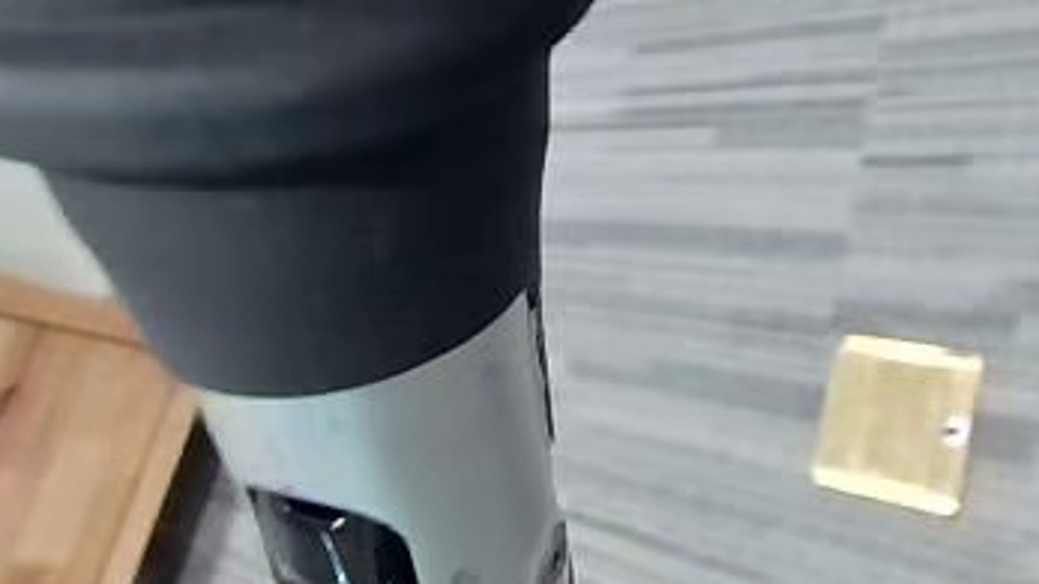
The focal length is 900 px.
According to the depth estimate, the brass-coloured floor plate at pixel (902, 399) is 67 cm from the camera.
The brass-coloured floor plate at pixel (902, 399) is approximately 11 cm in width.
